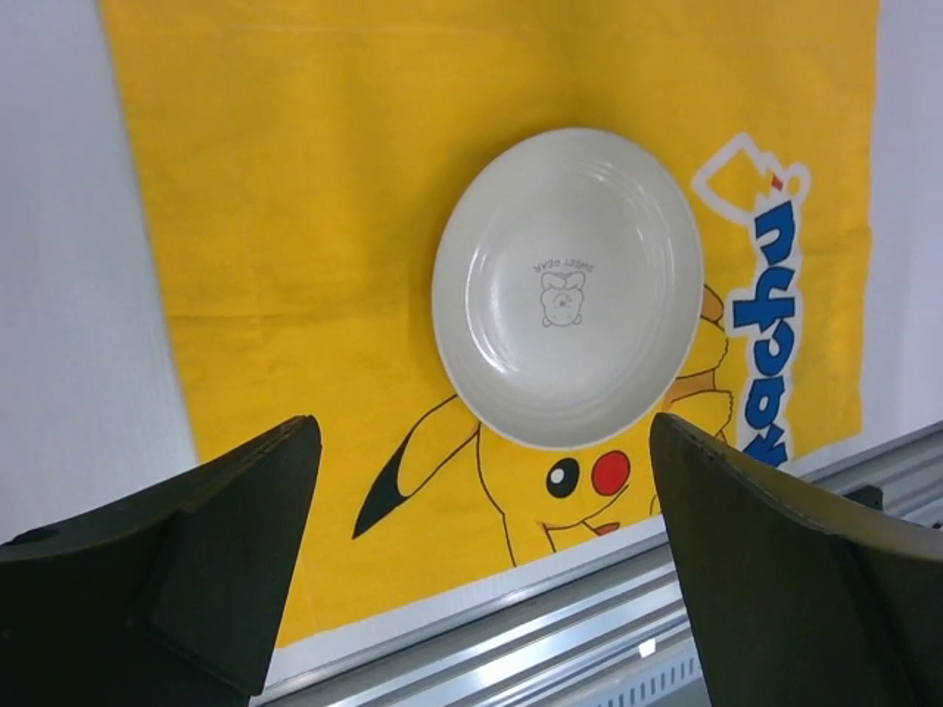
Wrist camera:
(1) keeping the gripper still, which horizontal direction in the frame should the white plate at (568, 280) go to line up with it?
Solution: Left.
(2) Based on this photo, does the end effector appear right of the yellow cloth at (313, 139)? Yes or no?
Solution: Yes.
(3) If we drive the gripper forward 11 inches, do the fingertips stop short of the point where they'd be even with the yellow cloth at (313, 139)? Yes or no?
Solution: No.
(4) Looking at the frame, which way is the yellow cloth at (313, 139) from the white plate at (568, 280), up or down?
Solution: Up.
